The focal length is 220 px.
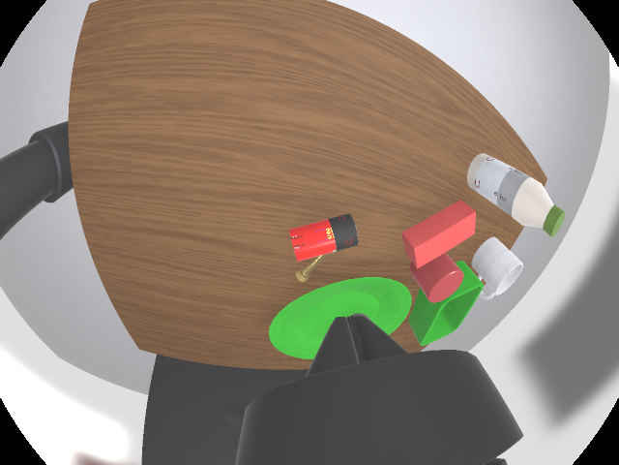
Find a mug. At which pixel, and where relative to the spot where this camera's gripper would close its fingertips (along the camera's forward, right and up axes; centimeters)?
(496, 266), offset (15.9, 28.7, -0.9)

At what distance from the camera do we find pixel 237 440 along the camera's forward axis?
0.343 m

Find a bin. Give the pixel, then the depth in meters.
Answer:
(450, 311), 0.368 meters

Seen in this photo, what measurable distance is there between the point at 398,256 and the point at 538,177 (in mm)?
346

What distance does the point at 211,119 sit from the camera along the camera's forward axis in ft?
0.495

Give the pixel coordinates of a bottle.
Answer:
(515,194)

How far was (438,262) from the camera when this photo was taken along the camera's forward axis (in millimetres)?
245

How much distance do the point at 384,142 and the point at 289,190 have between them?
0.330 ft

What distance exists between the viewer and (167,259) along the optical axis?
218mm

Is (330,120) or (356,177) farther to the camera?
(356,177)

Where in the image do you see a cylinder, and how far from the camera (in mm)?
(438, 277), 232 mm

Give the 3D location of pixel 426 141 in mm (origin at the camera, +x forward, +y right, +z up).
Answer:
(189, 120, 93)

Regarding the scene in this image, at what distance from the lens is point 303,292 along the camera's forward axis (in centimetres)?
28.0

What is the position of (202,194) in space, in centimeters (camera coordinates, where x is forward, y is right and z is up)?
(18.6, -10.0, 3.6)

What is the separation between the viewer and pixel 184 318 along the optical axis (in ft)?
0.924

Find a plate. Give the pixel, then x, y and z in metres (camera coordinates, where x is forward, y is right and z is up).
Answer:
(333, 301), at (0.296, 0.033, -0.097)

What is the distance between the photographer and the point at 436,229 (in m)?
0.226

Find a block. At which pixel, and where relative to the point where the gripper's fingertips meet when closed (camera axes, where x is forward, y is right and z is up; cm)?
(439, 232), offset (11.8, 13.0, 4.6)

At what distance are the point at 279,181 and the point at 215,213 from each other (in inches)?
2.77

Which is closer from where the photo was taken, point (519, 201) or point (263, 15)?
point (263, 15)

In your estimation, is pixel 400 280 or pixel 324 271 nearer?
pixel 324 271

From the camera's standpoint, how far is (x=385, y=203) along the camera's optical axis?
0.733 ft

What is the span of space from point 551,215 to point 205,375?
0.752 m
